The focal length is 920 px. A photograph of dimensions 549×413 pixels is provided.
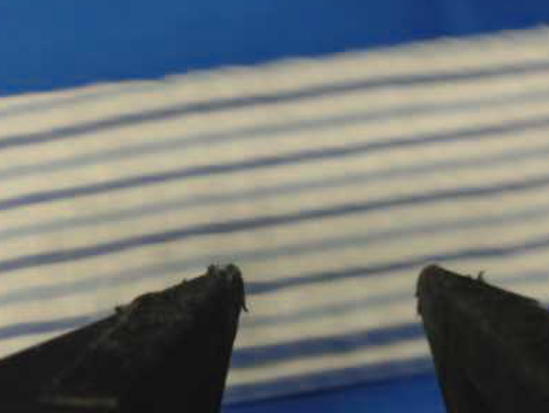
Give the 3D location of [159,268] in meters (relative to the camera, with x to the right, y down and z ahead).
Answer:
(-0.043, 0.023, 0.342)

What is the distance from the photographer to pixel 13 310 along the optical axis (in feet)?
1.098

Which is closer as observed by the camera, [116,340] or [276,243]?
[116,340]

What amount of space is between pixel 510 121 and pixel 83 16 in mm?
191

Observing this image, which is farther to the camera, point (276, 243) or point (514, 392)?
point (276, 243)

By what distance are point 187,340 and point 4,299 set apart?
0.785 ft

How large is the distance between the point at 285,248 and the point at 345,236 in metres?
0.024

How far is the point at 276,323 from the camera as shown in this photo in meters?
0.335

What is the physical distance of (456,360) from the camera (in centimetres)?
12.8

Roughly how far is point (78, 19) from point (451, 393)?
320 millimetres

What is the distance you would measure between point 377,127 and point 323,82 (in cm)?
3.2

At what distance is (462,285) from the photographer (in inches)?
5.25

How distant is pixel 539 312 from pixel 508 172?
0.254 metres

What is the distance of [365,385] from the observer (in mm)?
324

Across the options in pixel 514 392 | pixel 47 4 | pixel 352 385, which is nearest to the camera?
pixel 514 392

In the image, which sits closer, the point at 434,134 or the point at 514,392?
the point at 514,392

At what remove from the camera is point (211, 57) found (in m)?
0.399

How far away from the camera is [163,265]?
343 mm

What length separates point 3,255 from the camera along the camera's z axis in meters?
0.346

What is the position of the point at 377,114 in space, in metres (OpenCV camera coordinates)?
(0.043, -0.038, 0.379)

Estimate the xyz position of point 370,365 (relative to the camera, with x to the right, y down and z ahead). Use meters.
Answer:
(0.035, 0.057, 0.327)

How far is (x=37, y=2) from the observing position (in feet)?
1.370

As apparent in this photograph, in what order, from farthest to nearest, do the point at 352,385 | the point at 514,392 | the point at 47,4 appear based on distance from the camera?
1. the point at 47,4
2. the point at 352,385
3. the point at 514,392
